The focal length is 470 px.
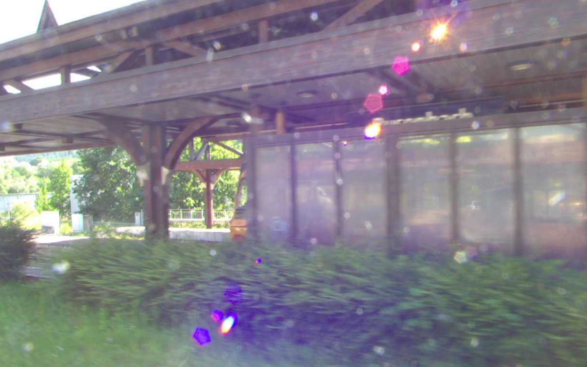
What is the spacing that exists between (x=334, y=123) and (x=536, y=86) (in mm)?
3326

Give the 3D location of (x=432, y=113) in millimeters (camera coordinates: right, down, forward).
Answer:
(1792, -862, 6100)

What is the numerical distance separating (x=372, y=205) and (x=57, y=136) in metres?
7.25

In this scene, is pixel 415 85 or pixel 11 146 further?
pixel 11 146

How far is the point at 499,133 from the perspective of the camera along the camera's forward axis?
458cm

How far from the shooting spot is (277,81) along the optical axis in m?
5.16

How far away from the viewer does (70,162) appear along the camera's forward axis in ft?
230

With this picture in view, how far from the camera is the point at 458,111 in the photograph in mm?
5953

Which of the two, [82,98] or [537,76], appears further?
[82,98]

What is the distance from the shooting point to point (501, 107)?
5709 millimetres

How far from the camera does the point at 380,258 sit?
408 centimetres

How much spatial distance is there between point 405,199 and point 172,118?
462 cm

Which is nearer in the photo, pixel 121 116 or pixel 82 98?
pixel 82 98

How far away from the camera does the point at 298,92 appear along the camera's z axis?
6.00 meters

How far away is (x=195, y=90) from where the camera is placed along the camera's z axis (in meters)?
5.76

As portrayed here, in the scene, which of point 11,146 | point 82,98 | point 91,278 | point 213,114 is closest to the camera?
point 91,278

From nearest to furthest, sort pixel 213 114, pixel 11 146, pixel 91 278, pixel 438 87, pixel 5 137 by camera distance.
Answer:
pixel 91 278 → pixel 438 87 → pixel 213 114 → pixel 5 137 → pixel 11 146

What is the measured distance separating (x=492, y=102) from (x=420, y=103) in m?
1.47

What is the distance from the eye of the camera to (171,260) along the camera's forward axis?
5.13 metres

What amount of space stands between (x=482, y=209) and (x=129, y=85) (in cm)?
457

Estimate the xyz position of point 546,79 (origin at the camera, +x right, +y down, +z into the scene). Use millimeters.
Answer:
(3116, -1231, 5811)

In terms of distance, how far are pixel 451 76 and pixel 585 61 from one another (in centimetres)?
130

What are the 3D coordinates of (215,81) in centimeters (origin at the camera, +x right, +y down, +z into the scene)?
(-92, -115, 560)
